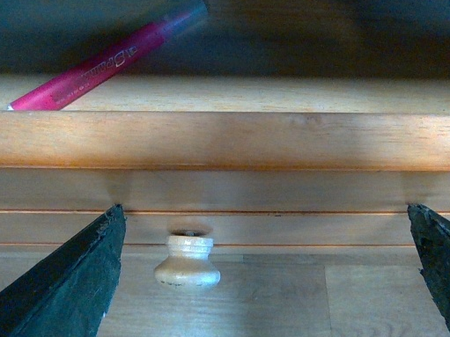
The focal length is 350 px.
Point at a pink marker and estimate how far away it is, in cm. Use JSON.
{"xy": [62, 90], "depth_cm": 18.6}
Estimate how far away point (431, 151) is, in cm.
7.7
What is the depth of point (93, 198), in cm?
9.4
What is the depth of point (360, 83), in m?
0.20
